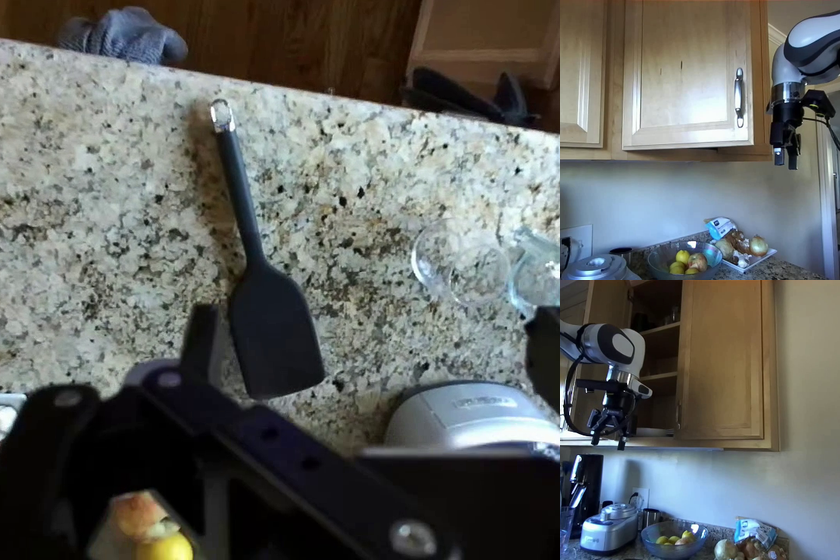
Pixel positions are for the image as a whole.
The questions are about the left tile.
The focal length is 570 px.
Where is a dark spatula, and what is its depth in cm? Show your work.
Pixel: (276, 334)
Endpoints: (212, 101), (289, 394)
Span in pixels = sqrt((289 - 212)^2 + (394 - 101)^2) = 303 px
Actual span ≈ 33.5 cm
Distance from the camera = focal length * actual span / span in pixels = 570 * 33.5 / 303 = 63.0 cm
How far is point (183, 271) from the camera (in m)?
0.62
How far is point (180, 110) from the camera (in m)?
0.56
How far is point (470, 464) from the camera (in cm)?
9.5
